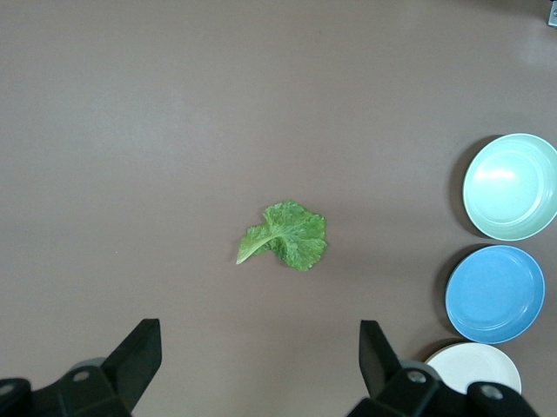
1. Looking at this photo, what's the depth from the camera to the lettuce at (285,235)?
Approximately 60.6 cm.
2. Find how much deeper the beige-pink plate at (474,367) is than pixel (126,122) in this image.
Depth difference is 9.8 cm.
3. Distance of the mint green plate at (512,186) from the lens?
Close to 63.7 cm.
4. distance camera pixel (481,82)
Maybe 61.4 cm.
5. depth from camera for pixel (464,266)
Depth: 64.5 cm.
